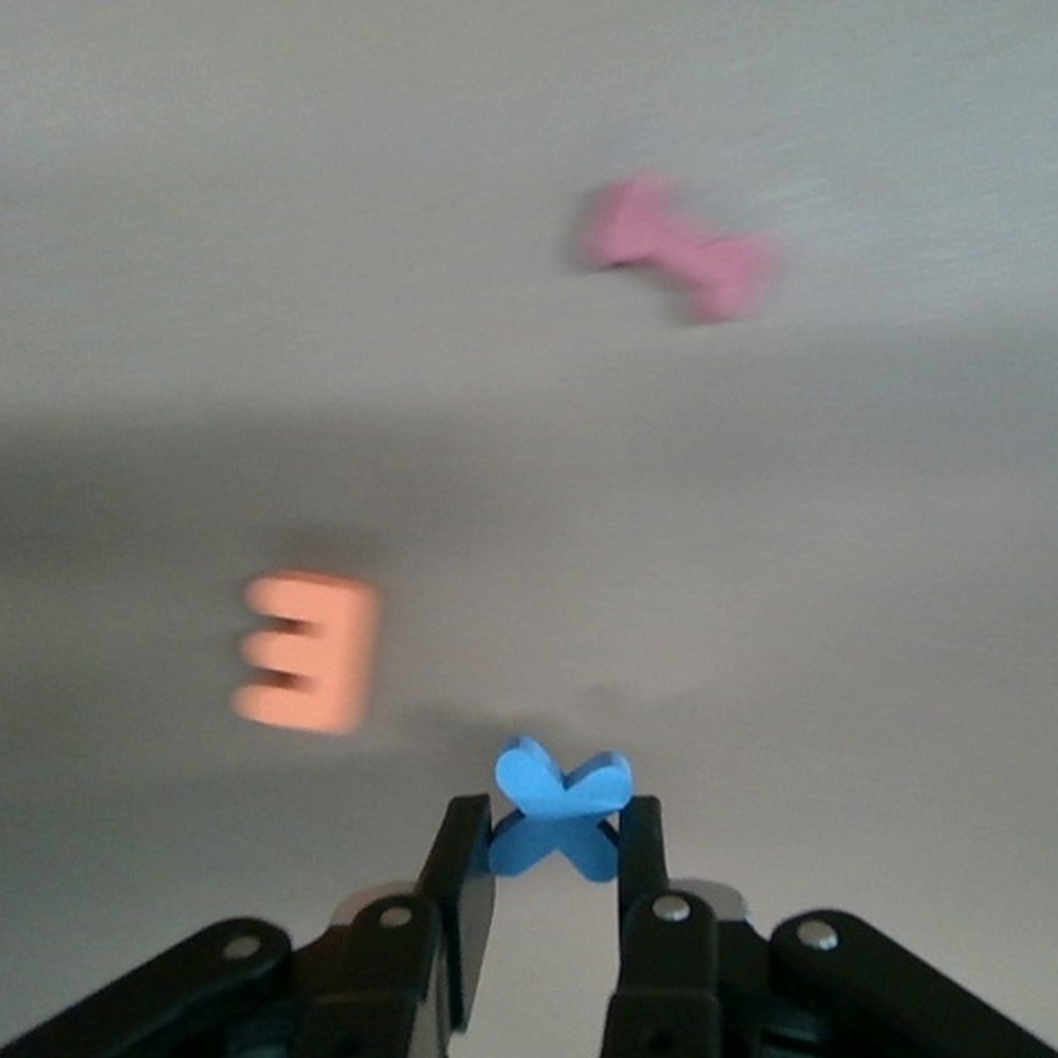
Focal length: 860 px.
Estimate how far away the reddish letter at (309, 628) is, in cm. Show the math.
Actual span ~ 3.2 cm
Edges: (296, 725), (317, 576)
Span in the image = sqrt((317 - 296)**2 + (725 - 576)**2) = 150 px
Distance = focal length * actual span / span in the image = 860 * 3.2 / 150 = 18.3 cm
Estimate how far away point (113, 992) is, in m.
0.100
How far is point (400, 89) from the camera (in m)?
0.159
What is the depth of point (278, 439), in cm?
17.0
